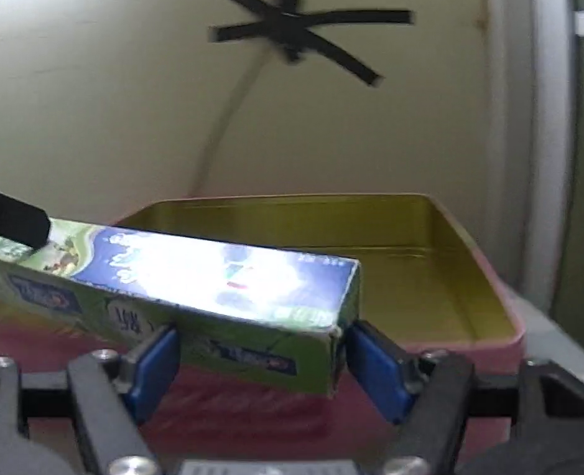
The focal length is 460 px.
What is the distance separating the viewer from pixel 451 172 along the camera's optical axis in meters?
0.558

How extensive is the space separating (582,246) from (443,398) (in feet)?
1.351

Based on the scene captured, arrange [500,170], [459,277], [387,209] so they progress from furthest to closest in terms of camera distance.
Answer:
[500,170], [387,209], [459,277]

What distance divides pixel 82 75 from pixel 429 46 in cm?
41.0

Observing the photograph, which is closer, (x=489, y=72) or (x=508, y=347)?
(x=508, y=347)

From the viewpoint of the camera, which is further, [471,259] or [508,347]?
[471,259]

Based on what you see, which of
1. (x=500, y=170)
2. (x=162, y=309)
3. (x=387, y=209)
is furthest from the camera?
(x=500, y=170)

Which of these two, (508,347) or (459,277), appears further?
(459,277)

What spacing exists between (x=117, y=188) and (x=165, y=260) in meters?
0.409

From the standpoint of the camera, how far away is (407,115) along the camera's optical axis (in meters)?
0.530

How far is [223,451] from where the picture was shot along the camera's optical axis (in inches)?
8.75

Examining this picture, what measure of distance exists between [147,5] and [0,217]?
15.43 inches

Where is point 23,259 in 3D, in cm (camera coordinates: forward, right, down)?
(15.8, -10.3, 0.9)

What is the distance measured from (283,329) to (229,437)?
0.406 ft

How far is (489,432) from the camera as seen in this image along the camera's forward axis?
18.6 centimetres

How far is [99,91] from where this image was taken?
0.481m

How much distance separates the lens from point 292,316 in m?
0.127

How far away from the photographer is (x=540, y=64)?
45.6 centimetres

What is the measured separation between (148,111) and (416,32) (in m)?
0.327

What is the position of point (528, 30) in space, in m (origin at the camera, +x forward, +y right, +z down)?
(0.463, 0.285, -0.244)

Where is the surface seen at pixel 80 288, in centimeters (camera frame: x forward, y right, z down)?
(14.9, -7.3, 1.8)

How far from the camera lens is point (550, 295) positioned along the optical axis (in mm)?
450

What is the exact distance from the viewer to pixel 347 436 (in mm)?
211
